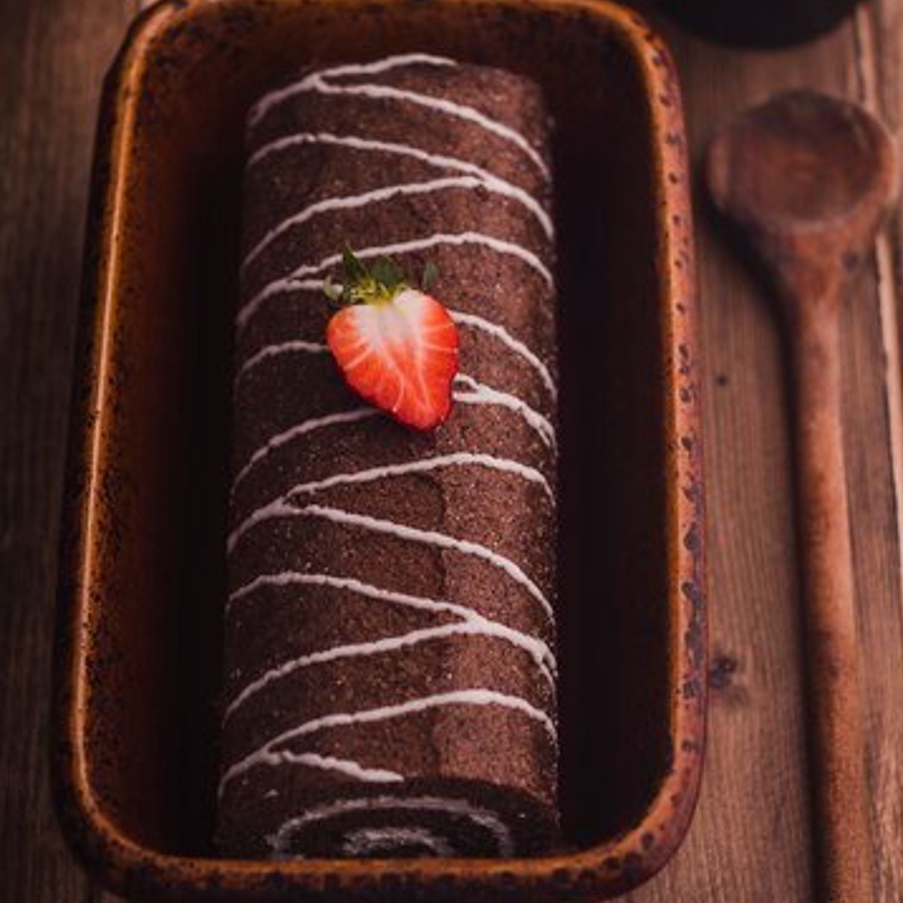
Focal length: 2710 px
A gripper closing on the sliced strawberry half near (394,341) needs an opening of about 28 millimeters.
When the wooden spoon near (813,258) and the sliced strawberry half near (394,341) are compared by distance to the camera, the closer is the sliced strawberry half.
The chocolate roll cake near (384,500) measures 75 millimeters across.
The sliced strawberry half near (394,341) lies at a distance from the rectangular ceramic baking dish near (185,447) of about 83 millimeters.
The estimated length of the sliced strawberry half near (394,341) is 47 millimeters.
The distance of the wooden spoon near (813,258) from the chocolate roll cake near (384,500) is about 160 millimeters.
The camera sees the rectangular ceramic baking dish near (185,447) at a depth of 692 millimeters.
